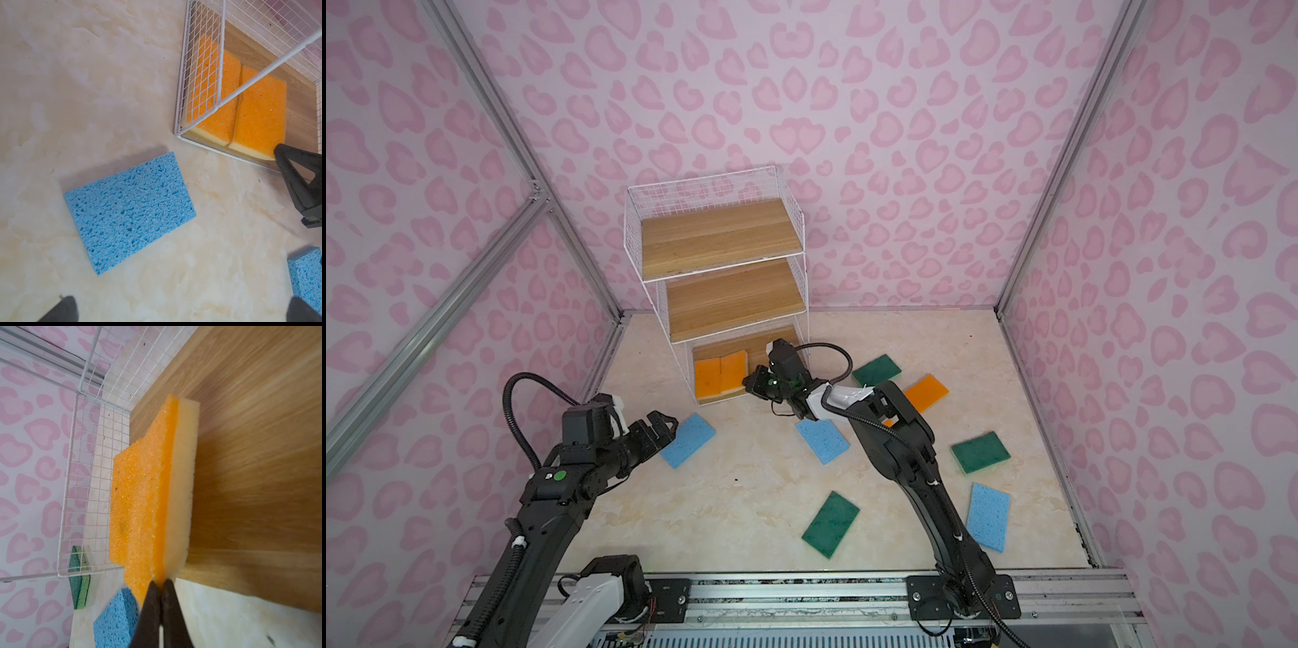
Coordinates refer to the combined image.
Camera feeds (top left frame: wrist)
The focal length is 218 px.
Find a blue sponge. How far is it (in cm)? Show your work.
Pixel: (129, 211)
Endpoints: (79, 234), (188, 192)
Size in the image = sqrt((188 - 79)**2 + (234 - 192)**2) = 117 px
Physical size ~ 11.8 cm
Depth = focal length * physical size / size in the image = 218 * 11.8 / 117 = 22.0 cm
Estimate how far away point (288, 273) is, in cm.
34.6
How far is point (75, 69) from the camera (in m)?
0.224
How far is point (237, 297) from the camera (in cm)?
29.0
